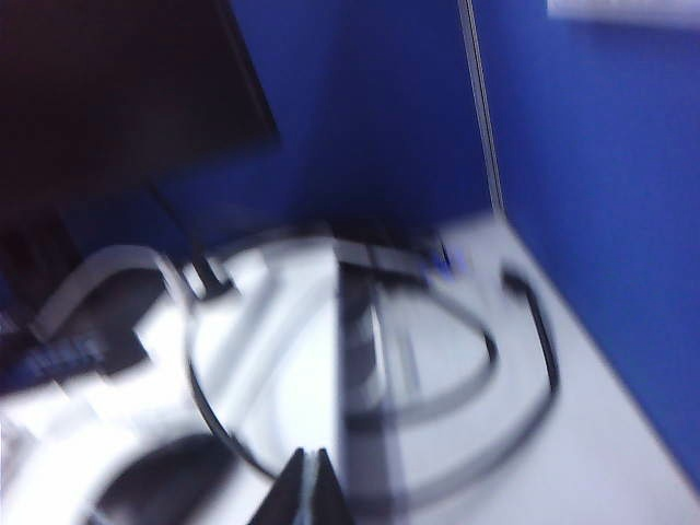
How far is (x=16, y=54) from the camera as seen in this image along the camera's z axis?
15.27 inches

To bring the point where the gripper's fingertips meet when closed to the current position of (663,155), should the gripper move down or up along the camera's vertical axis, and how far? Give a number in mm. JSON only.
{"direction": "up", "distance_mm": 86}

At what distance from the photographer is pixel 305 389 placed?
1.186 feet

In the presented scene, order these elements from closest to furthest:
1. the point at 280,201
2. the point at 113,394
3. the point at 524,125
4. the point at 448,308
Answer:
the point at 113,394 → the point at 524,125 → the point at 448,308 → the point at 280,201

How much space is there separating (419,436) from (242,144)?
0.28m

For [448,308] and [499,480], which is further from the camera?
[448,308]

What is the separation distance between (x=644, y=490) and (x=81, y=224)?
23.50 inches

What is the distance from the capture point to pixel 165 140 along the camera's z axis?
0.43 meters

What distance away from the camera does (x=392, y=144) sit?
0.59 metres

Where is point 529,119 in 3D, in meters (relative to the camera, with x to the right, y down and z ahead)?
(0.147, -0.120, 0.424)

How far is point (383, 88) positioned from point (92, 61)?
0.961 ft

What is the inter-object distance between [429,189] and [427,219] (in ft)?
0.13

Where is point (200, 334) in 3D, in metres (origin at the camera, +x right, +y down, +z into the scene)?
(-0.130, 0.061, 0.418)

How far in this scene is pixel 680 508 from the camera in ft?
0.92

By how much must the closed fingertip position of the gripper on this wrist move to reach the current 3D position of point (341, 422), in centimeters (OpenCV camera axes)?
(-0.1, 7.1, 23.8)

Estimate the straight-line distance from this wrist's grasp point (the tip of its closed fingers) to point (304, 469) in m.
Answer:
0.007

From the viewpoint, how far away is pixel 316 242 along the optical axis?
590 millimetres

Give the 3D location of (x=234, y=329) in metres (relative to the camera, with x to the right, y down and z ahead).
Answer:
(-0.102, 0.058, 0.419)

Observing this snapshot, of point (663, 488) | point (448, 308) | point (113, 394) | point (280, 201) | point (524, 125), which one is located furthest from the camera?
point (280, 201)

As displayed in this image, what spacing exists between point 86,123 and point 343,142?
27.2cm

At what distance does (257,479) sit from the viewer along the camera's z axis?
0.996ft

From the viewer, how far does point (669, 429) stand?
11.99 inches

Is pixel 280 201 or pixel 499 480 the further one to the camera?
pixel 280 201

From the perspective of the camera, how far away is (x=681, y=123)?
208 millimetres

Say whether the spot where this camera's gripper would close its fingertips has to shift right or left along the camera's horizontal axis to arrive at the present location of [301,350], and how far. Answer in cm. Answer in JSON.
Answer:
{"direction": "left", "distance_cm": 3.6}

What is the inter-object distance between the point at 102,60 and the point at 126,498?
1.053 ft

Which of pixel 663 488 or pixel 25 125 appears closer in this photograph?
pixel 663 488
